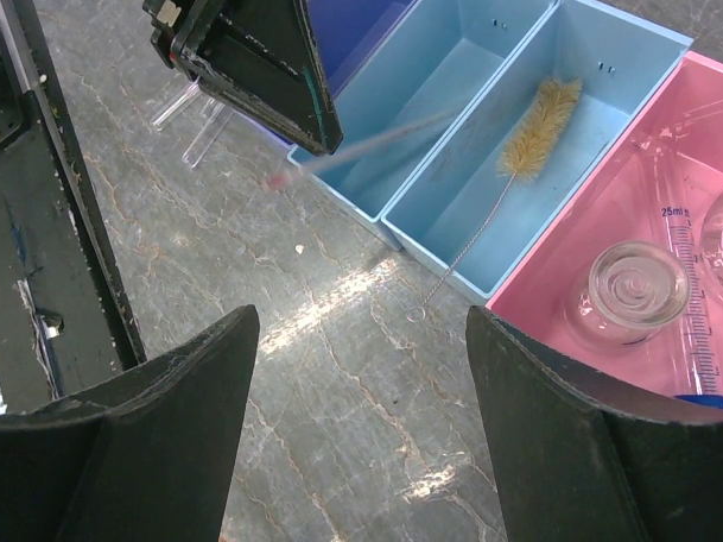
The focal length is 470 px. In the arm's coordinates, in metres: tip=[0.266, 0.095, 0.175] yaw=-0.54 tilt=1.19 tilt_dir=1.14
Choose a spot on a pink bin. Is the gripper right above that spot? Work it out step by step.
Pink bin: pixel (714, 102)
Where the gripper would land: (429, 364)
Gap right in the image ≈ 0.165 m
Gap up in the image ≈ 0.124 m
Image right, in the arm's axes = (cos(yaw), sin(yaw)) = (cos(-0.54), sin(-0.54)) = (0.858, -0.514)
Image up, in the arm's axes = (-sin(yaw), cos(yaw)) = (0.514, 0.858)
Move = gap right × image right + gap up × image up = 0.165 × (0.858, -0.514) + 0.124 × (0.514, 0.858) = (0.205, 0.022) m
New position = tip + move = (0.266, 0.095) + (0.205, 0.022) = (0.471, 0.117) m
Distance to move = √(0.205² + 0.022²) = 0.206 m
Lined up (within 0.02 m)? 0.206 ≥ 0.02, so no
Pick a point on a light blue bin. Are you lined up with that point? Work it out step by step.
Light blue bin: pixel (464, 62)
Where the gripper would land: (429, 364)
Gap right in the image ≈ 0.039 m
Gap up in the image ≈ 0.218 m
Image right, in the arm's axes = (cos(yaw), sin(yaw)) = (cos(-0.54), sin(-0.54)) = (0.858, -0.514)
Image up, in the arm's axes = (-sin(yaw), cos(yaw)) = (0.514, 0.858)
Move = gap right × image right + gap up × image up = 0.039 × (0.858, -0.514) + 0.218 × (0.514, 0.858) = (0.146, 0.167) m
New position = tip + move = (0.266, 0.095) + (0.146, 0.167) = (0.412, 0.262) m
Distance to move = √(0.146² + 0.167²) = 0.222 m
Lined up (within 0.02 m)? 0.222 ≥ 0.02, so no
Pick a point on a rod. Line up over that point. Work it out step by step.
Rod: pixel (369, 147)
Where the gripper would land: (429, 364)
Gap right in the image ≈ -0.035 m
Gap up in the image ≈ 0.157 m
Image right, in the arm's axes = (cos(yaw), sin(yaw)) = (cos(-0.54), sin(-0.54)) = (0.858, -0.514)
Image up, in the arm's axes = (-sin(yaw), cos(yaw)) = (0.514, 0.858)
Move = gap right × image right + gap up × image up = -0.035 × (0.858, -0.514) + 0.157 × (0.514, 0.858) = (0.051, 0.153) m
New position = tip + move = (0.266, 0.095) + (0.051, 0.153) = (0.317, 0.248) m
Distance to move = √(0.051² + 0.153²) = 0.161 m
Lined up before the move (within 0.02 m)? 0.161 ≥ 0.02, so no
